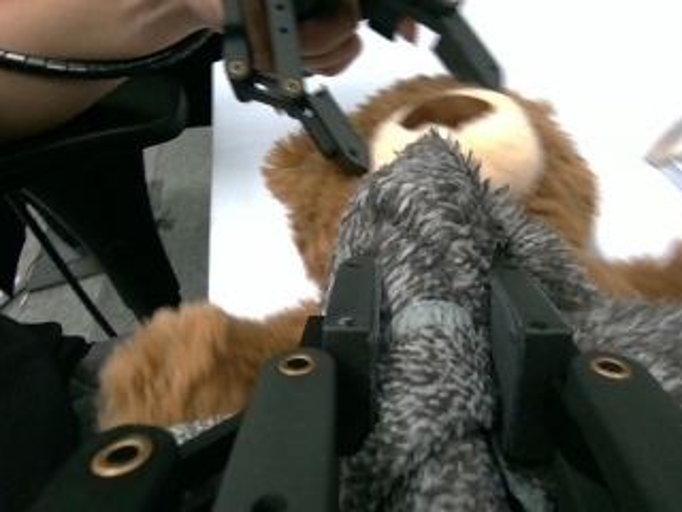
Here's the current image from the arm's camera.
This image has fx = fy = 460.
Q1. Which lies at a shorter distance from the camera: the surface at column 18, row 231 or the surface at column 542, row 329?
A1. the surface at column 542, row 329

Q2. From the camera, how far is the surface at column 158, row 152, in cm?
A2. 168 centimeters

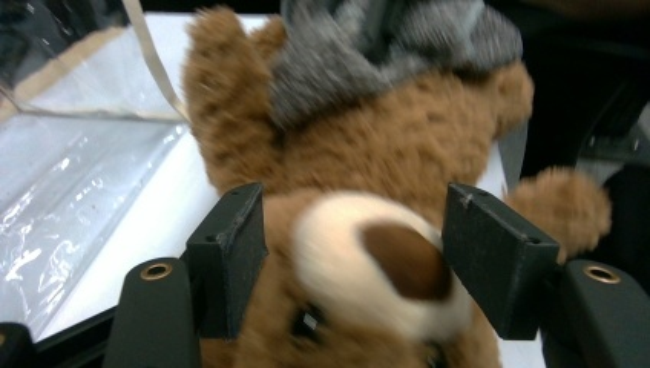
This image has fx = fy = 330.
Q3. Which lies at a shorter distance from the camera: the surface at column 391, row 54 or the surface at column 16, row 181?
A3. the surface at column 391, row 54

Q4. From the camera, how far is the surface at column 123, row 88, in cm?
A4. 37 centimeters

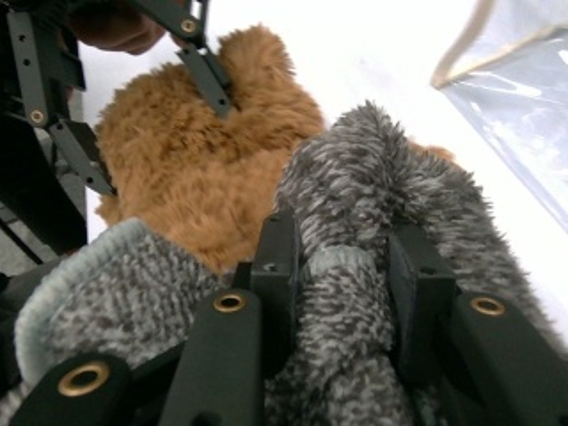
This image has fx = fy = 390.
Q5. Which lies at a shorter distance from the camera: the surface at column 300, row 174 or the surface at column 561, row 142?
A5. the surface at column 300, row 174

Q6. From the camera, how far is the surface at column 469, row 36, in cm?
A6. 24 centimeters

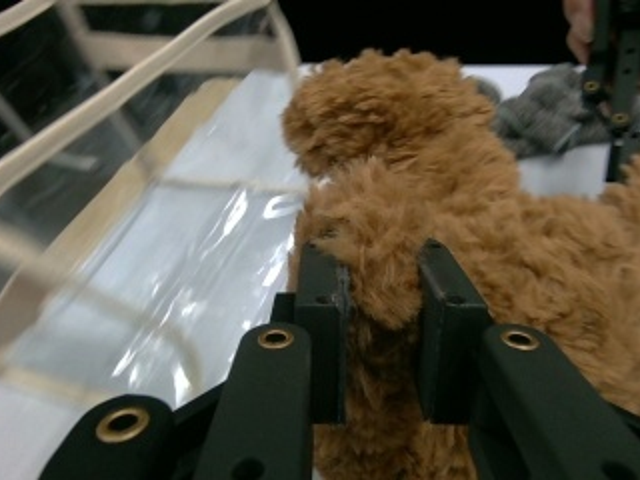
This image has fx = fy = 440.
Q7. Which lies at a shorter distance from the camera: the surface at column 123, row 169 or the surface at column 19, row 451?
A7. the surface at column 19, row 451

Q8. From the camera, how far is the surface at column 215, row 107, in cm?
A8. 59 centimeters

